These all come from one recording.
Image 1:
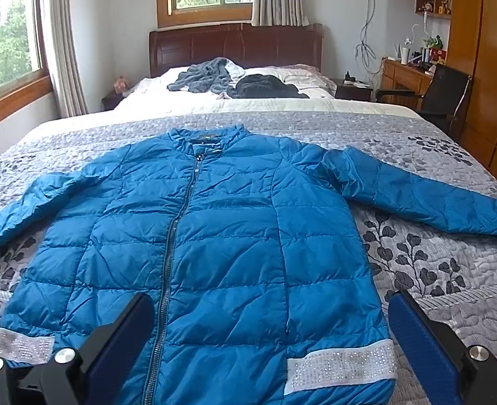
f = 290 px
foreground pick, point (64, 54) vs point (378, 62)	Point (64, 54).
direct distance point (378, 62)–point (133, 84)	284.6 cm.
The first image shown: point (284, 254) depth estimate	33.2 cm.
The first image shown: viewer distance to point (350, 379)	21.8 cm.
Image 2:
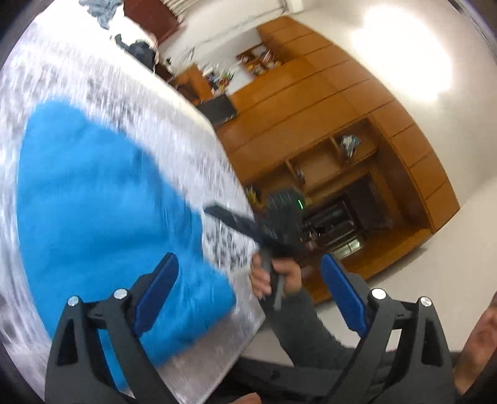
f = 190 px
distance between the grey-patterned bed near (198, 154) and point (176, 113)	22.2 cm.
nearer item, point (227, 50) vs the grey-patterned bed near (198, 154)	The grey-patterned bed near (198, 154).
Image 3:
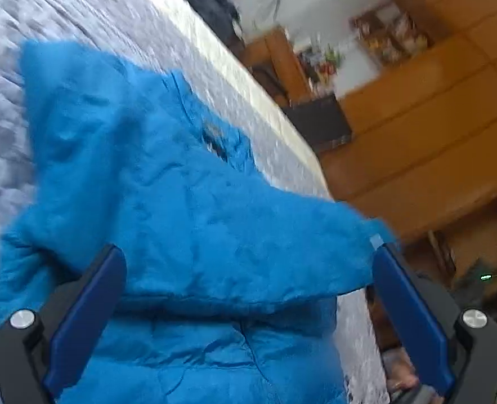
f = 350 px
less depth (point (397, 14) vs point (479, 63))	Point (479, 63).
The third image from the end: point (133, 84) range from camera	313.3 cm.
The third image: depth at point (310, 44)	304.5 cm.
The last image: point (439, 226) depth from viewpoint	153.4 cm.
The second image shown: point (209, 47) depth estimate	225.1 cm.
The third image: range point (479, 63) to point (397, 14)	148.6 cm.
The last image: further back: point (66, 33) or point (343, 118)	Point (343, 118).
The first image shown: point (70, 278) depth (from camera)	31.0 cm.
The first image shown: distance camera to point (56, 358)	6.6 cm.
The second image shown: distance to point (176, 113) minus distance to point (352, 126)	-75.6 cm.
